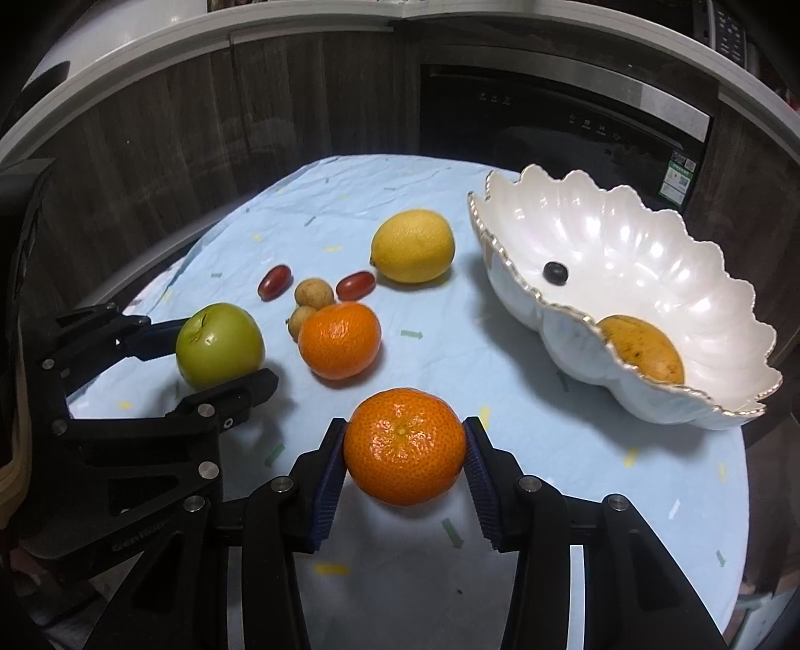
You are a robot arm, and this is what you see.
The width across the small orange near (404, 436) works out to 4.2 cm.
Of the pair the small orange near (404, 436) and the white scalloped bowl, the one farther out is the white scalloped bowl.
